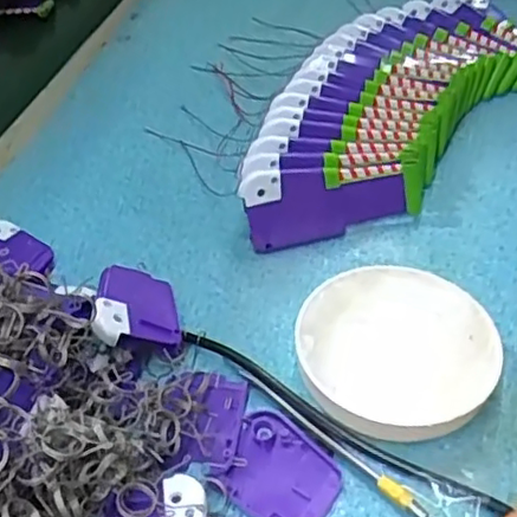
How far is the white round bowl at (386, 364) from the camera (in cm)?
38.9
